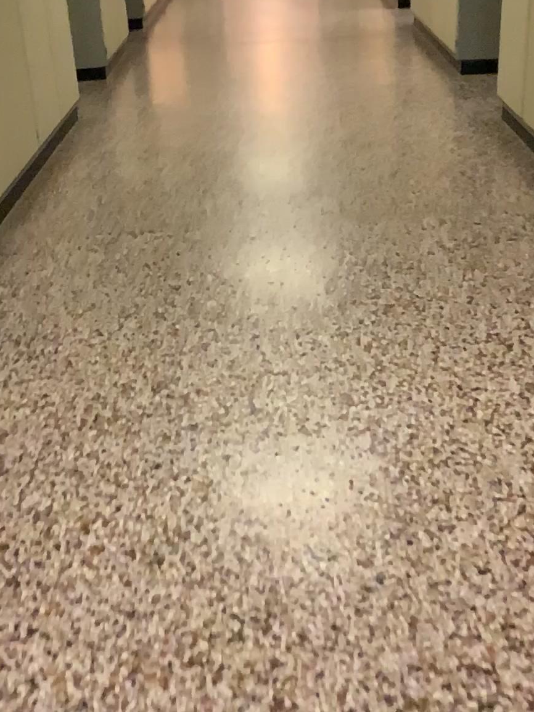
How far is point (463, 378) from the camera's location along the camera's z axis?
3.01m

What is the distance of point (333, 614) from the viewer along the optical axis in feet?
6.97

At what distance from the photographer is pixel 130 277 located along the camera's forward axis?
3885 mm

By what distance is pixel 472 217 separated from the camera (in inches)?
168

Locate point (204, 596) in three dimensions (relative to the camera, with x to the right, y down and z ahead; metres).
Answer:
(-0.14, 0.54, 2.20)

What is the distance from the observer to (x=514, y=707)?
187cm

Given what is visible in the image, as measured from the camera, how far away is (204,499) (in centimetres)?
254

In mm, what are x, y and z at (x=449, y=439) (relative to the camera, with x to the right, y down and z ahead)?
(504, 229, 2723)

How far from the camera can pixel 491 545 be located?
231 cm

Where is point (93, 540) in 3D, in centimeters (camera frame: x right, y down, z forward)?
(-42, 45, 240)

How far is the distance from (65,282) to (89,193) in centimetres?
107

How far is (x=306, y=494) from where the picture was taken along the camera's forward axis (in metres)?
2.53

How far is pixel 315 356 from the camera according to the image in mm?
3209
